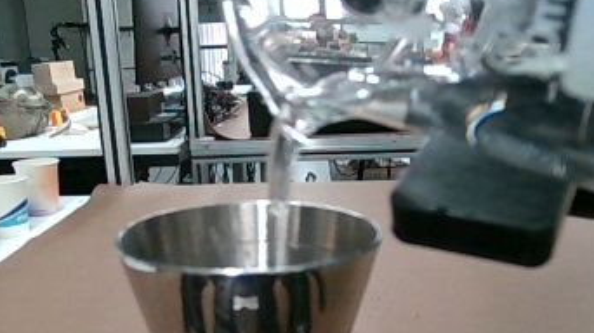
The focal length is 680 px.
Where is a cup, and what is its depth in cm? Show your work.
Location: (42, 169)
Edges: (35, 158), (35, 215)
Size in the image = 215 - 158 = 57 px
Physical size ≈ 9.5 cm
Depth = focal length · physical size / size in the image = 680 · 9.5 / 57 = 113.3 cm
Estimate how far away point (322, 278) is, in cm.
11.2
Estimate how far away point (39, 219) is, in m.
1.076
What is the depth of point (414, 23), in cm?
13.7
